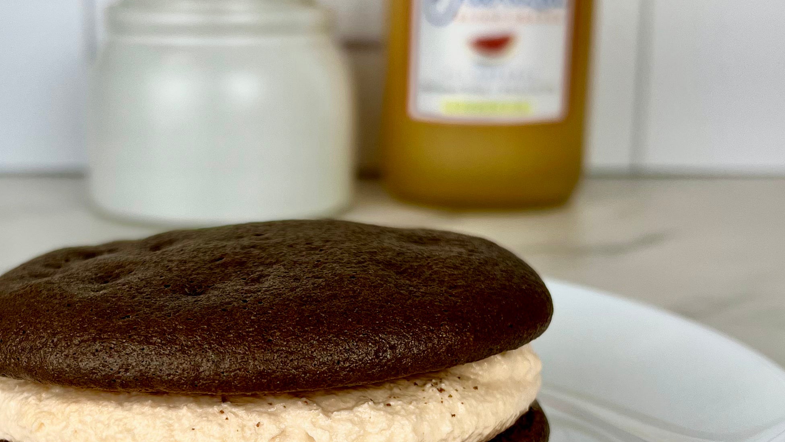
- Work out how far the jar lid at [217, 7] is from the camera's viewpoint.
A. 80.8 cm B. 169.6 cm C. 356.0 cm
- A.
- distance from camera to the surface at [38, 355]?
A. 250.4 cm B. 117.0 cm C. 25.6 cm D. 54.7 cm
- D.
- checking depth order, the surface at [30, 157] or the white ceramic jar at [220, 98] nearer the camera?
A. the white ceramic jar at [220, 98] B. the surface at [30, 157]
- A.
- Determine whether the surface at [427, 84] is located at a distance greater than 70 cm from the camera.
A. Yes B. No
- A.
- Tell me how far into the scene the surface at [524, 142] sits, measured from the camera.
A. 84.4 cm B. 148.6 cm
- A.
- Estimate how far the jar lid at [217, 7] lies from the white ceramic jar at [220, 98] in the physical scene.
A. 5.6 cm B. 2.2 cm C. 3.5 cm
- C.
